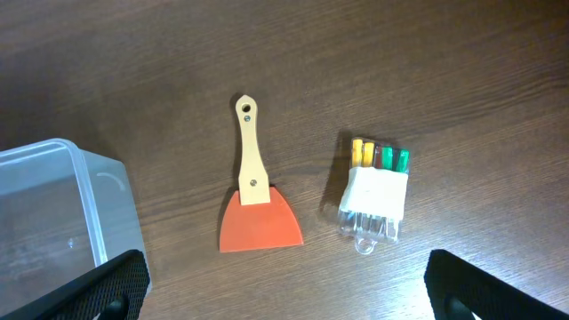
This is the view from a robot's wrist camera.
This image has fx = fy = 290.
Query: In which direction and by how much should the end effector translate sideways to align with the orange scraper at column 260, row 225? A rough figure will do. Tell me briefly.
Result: 1 inch left, more or less.
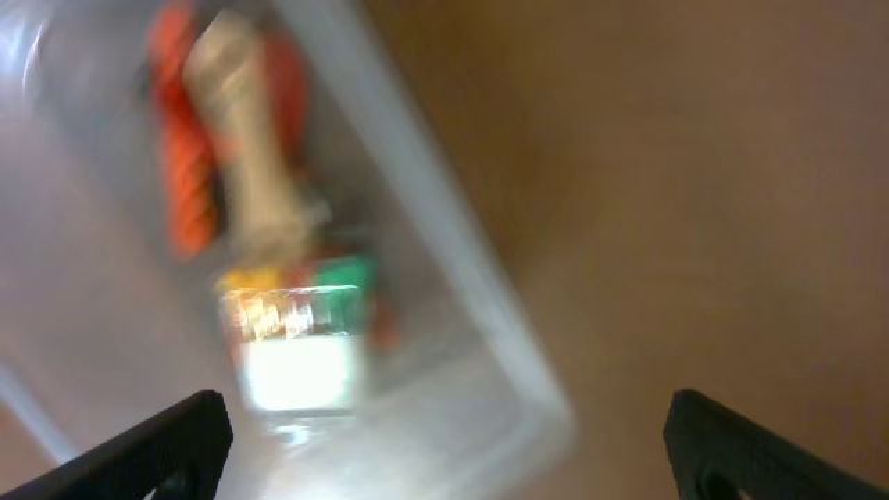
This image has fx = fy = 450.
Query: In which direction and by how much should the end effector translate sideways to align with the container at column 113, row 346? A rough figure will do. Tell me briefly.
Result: 8 inches left, more or less.
